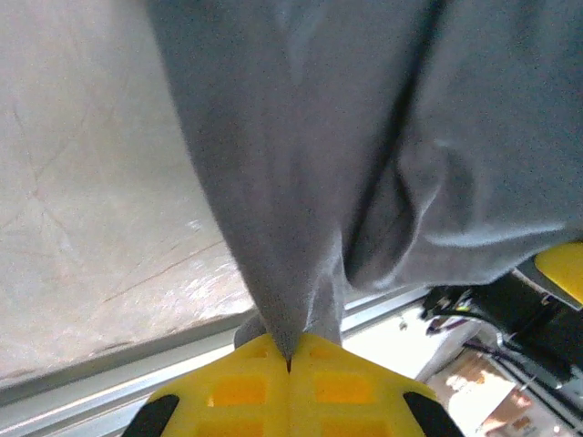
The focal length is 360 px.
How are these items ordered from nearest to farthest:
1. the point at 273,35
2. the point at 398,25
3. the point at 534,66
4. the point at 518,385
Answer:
the point at 273,35
the point at 398,25
the point at 534,66
the point at 518,385

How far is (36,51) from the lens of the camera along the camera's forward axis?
76 millimetres

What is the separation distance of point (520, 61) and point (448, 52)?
40 millimetres

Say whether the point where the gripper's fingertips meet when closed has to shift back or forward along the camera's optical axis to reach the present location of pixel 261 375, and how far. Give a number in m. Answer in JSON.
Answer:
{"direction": "back", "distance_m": 0.023}

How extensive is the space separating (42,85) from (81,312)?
8.0cm

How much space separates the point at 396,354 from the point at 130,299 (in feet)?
1.24

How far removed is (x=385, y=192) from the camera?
162mm

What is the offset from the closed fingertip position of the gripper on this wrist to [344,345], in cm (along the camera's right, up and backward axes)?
(4.9, -7.2, -21.1)

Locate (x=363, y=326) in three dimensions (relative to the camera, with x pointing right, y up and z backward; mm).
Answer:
(67, -92, -308)

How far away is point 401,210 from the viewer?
16.3cm

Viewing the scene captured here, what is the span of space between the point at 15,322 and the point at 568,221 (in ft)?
0.75

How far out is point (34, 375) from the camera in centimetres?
13.0

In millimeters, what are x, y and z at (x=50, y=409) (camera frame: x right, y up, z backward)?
(-97, -78, -146)

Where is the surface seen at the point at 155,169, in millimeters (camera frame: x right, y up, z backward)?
(-40, 15, -109)

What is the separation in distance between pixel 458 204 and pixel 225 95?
0.12 m

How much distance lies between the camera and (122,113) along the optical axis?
0.308 feet

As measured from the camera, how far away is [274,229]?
0.430 ft

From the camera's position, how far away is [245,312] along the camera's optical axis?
187 millimetres

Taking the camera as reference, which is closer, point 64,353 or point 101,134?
point 101,134

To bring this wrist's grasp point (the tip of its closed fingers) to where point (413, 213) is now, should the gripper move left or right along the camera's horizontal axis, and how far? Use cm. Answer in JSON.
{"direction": "right", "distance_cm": 5.6}

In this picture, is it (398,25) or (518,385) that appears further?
(518,385)

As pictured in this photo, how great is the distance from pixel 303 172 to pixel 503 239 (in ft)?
0.37

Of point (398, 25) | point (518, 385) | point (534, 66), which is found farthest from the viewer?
point (518, 385)

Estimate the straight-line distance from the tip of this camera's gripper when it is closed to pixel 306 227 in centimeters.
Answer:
6.0

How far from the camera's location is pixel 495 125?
0.16 metres

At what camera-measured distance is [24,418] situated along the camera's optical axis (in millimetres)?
140

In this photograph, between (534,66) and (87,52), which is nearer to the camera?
(87,52)
